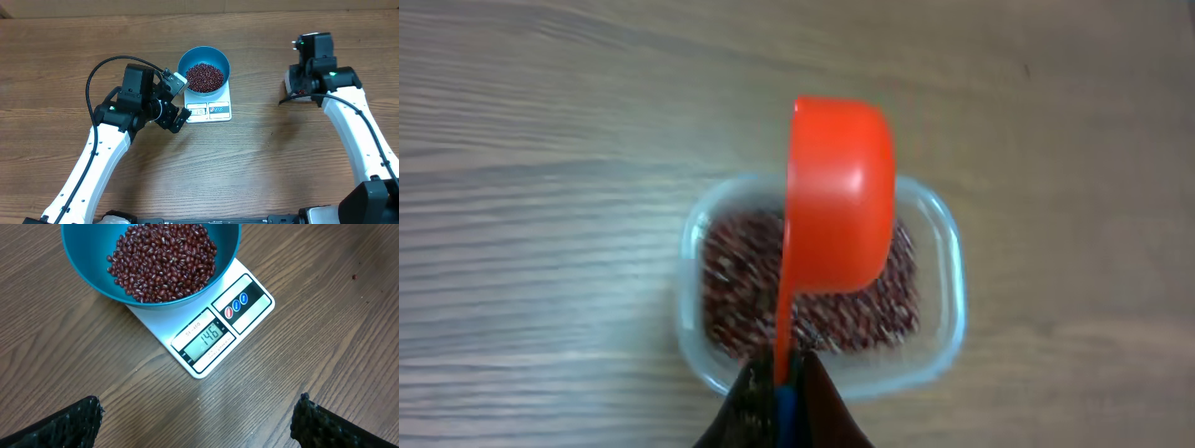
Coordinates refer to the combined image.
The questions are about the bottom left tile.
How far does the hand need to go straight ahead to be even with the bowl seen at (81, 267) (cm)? 12.4
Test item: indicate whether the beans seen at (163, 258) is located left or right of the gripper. left
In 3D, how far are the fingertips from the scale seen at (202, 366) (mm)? 158
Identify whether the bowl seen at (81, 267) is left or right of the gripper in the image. left
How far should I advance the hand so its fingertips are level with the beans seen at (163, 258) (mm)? 176
